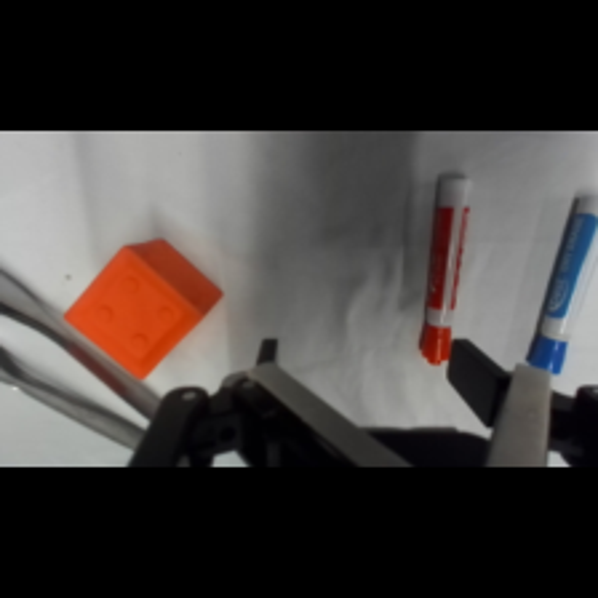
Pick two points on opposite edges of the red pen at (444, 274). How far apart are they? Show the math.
Real size ≈ 13.0 cm
Opposite edges: (435, 364), (455, 176)
Size in pixels = sqrt((455 - 435)^2 + (364 - 176)^2) = 189 px
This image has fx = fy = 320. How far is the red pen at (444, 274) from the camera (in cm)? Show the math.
Distance = focal length * real size / size in pixels = 320 * 13.0 / 189 = 22.0 cm
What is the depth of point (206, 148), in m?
0.208
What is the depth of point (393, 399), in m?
0.256
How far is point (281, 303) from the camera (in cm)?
23.4
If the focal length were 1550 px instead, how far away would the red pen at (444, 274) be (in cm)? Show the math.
Distance = focal length * real size / size in pixels = 1550 * 13.0 / 189 = 106.6 cm
